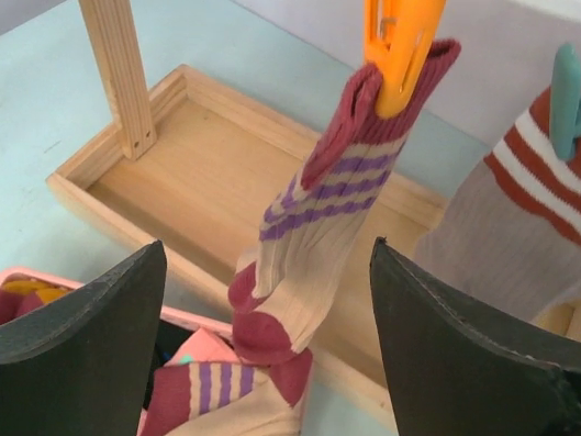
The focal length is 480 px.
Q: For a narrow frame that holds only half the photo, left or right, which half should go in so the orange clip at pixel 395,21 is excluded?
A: Left.
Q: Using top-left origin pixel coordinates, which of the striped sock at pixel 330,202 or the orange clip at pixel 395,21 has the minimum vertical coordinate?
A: The orange clip.
